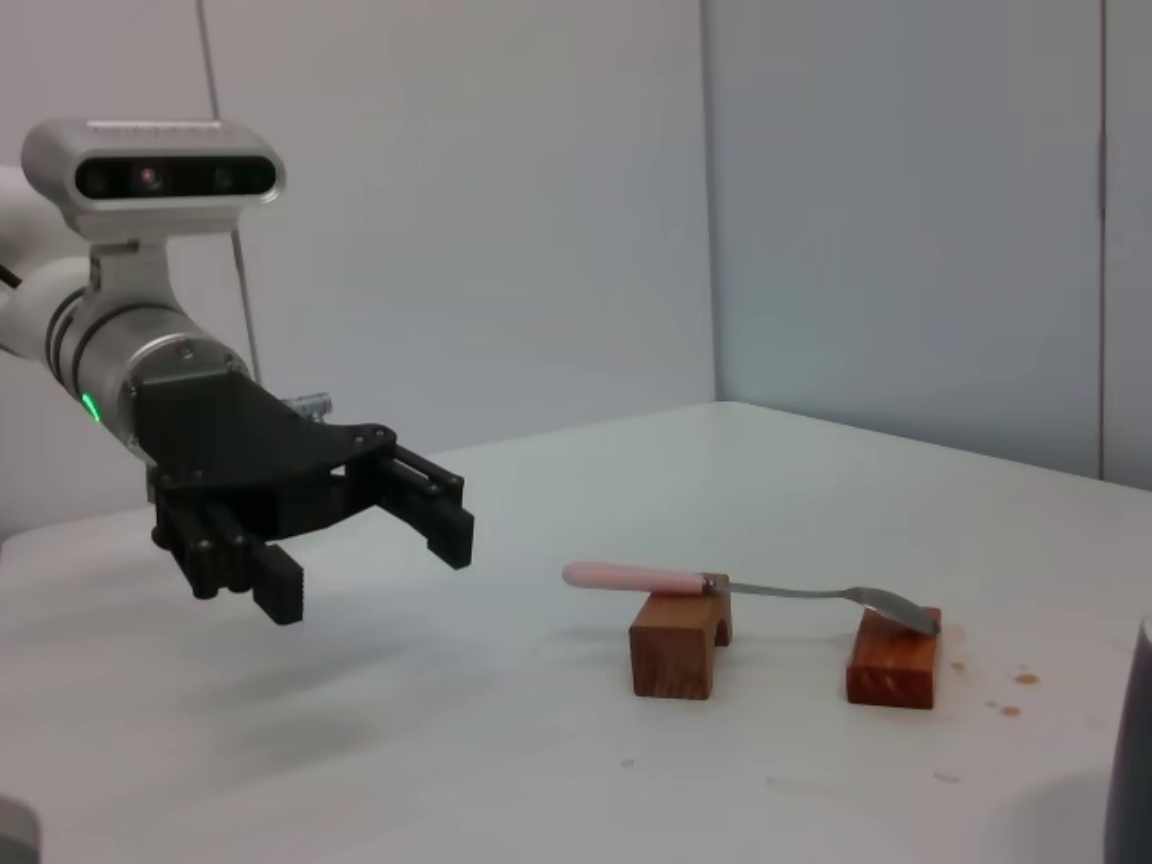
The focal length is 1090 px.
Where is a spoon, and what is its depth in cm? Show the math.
Pixel: (609, 576)
Edge pixels: (566, 566), (931, 615)
Size in pixels = sqrt((931 - 566)**2 + (615 - 566)**2) = 368 px
Actual size ~ 14.6 cm
Depth = focal length * actual size / size in pixels = 1090 * 14.6 / 368 = 43.2 cm
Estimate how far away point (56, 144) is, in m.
0.357
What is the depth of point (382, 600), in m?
0.557
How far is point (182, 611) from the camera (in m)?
0.566
